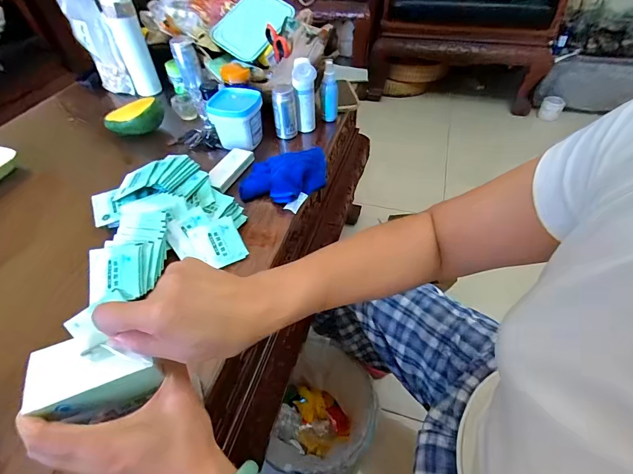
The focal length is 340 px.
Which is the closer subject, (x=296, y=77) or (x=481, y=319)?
(x=481, y=319)

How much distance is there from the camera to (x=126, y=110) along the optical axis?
74.7 centimetres

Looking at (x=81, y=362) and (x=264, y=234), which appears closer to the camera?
(x=81, y=362)

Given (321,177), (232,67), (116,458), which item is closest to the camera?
(116,458)

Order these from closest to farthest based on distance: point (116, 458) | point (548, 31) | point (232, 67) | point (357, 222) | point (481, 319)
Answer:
1. point (116, 458)
2. point (481, 319)
3. point (232, 67)
4. point (357, 222)
5. point (548, 31)

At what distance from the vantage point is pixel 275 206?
0.61 meters

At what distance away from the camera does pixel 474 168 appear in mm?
2068

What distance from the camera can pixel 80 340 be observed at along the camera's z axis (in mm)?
277

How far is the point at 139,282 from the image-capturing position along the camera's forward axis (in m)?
0.49

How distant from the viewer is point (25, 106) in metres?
1.53

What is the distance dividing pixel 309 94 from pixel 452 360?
0.57m

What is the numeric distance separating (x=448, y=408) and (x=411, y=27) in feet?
6.81

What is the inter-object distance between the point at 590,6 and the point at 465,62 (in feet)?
2.48

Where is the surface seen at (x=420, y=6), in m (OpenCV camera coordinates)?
(0.591, -1.312, 1.931)

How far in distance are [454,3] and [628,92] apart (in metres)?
1.17

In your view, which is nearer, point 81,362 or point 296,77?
point 81,362

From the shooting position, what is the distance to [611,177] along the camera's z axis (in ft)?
0.69

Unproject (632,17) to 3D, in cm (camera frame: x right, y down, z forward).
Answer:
(183.5, -127.5, 196.9)

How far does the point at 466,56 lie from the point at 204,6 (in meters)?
1.64

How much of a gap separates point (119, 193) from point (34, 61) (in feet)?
5.08

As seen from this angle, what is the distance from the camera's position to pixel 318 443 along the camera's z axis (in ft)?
2.60

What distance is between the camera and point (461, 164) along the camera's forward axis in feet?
6.79

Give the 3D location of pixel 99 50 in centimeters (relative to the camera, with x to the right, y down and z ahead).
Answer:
(-54.1, -46.5, 84.6)
